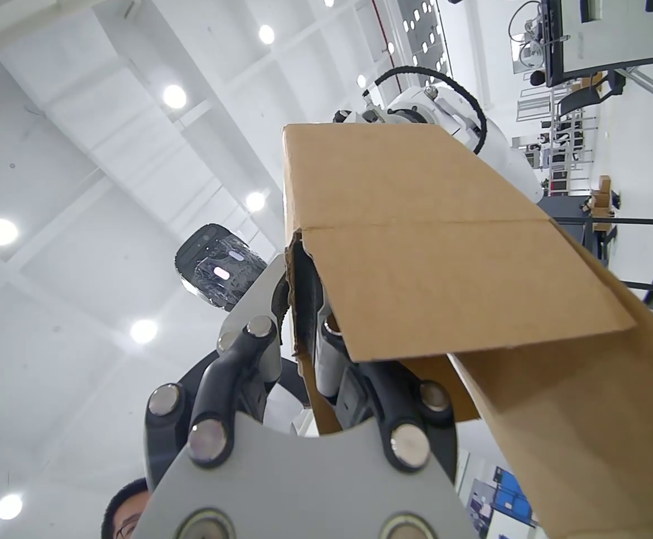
Could you check which is nearer to the camera, the carton at pixel <416, 254> or the spot at <499, 13>?
1: the spot at <499, 13>
2: the carton at pixel <416, 254>
2
So which is further, the spot at <357, 190> or the spot at <303, 29>?
1: the spot at <357, 190>
2: the spot at <303, 29>
2
Is the gap between the camera and the spot at <49, 182> smaller than 160 cm?
1: Yes
2: No
2
In the actual world, the carton at pixel <416, 254> is how far from the spot at <344, 274>?
2.5 cm
